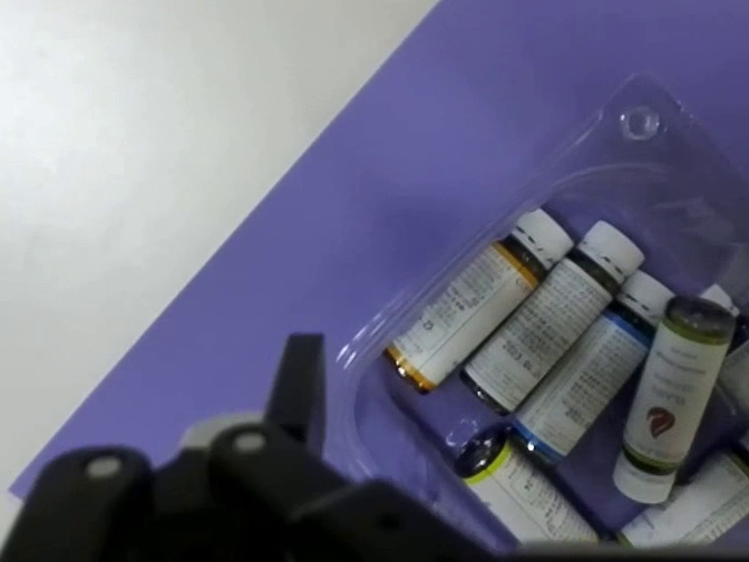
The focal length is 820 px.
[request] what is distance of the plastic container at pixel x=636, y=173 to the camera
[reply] 31.0 cm
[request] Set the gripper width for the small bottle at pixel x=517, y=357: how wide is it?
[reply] 2.2 cm
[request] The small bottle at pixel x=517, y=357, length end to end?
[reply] 7.7 cm
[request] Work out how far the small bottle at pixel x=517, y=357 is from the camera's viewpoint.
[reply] 29.4 cm
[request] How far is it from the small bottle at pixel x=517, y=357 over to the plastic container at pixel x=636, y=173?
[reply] 8.5 cm
